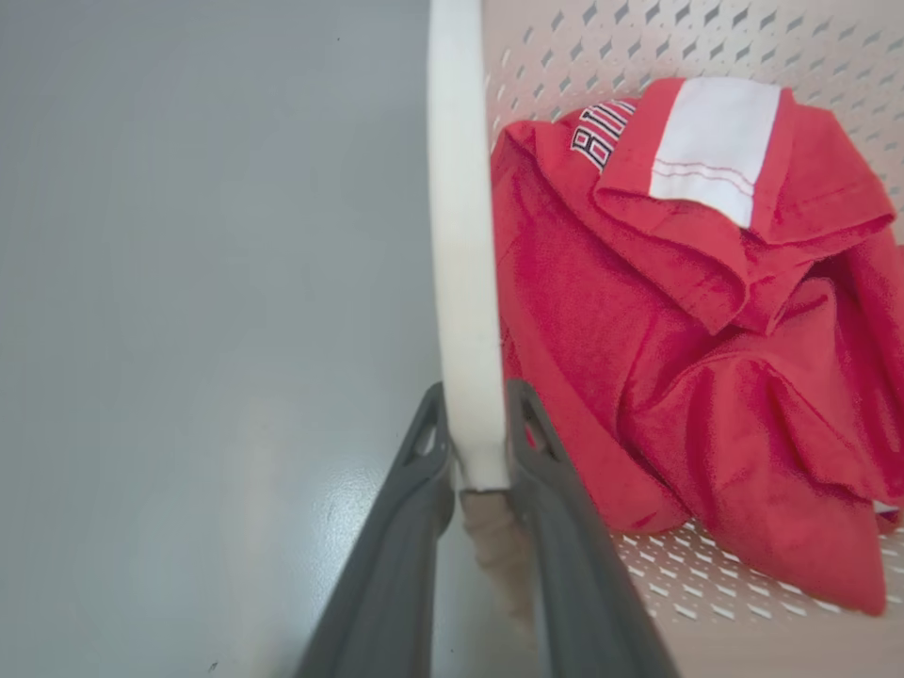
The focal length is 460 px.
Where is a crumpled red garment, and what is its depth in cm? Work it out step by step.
Location: (707, 319)
Edges: (695, 80), (734, 554)
Span in pixels = √((734 − 695)² + (554 − 80)²) = 476 px
Actual span ≈ 17.7 cm
Distance from the camera = focal length × actual span / span in pixels = 460 × 17.7 / 476 = 17.1 cm
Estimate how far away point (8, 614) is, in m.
0.18
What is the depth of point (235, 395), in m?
0.20
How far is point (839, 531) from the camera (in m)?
0.15
